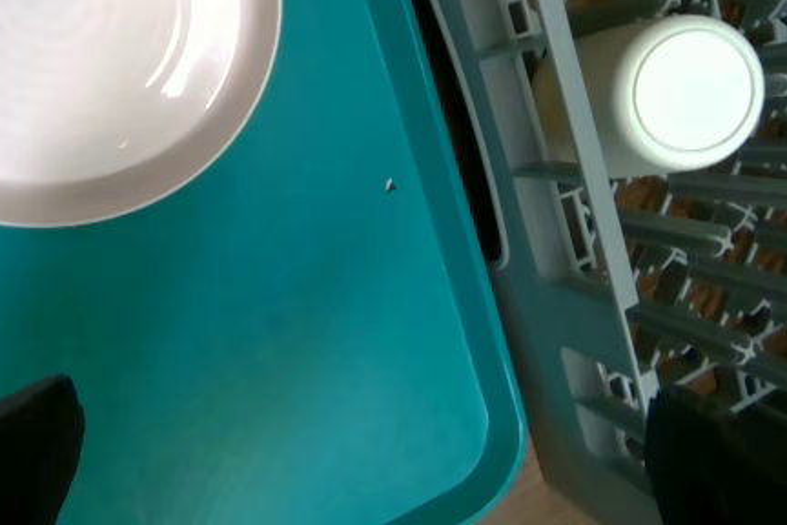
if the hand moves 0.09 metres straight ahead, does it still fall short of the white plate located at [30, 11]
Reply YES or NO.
YES
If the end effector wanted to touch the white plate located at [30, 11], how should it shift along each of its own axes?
left by 137 millimetres, up by 35 millimetres, forward by 178 millimetres
